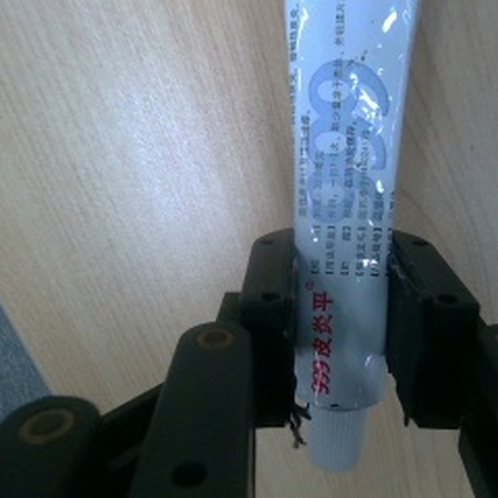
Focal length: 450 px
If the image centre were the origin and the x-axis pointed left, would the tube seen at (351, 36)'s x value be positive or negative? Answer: Negative.
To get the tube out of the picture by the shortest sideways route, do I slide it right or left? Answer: Right.
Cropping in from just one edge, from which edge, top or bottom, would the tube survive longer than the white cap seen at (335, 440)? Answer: Bottom.
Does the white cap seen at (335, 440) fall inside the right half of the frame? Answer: Yes.
